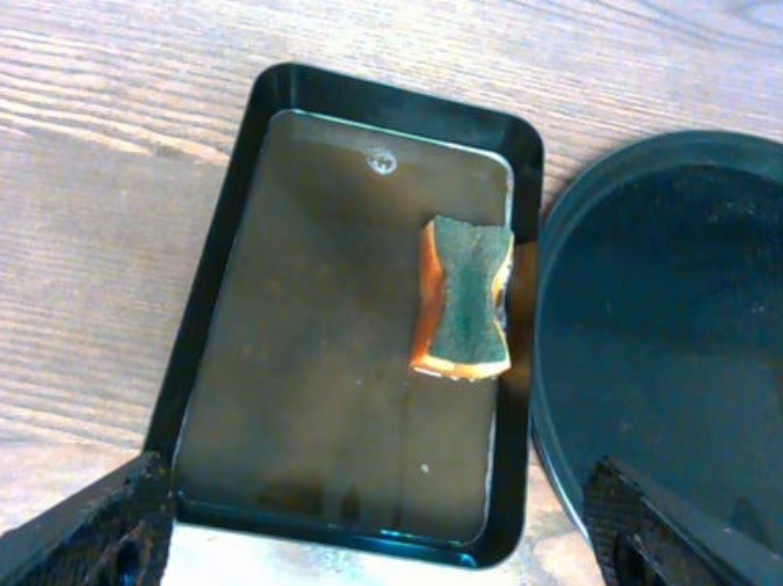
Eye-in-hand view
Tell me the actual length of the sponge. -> 3.6 in end to end.
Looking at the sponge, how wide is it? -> Probably around 1.9 in.
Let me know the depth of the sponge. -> Its depth is about 12.6 in.
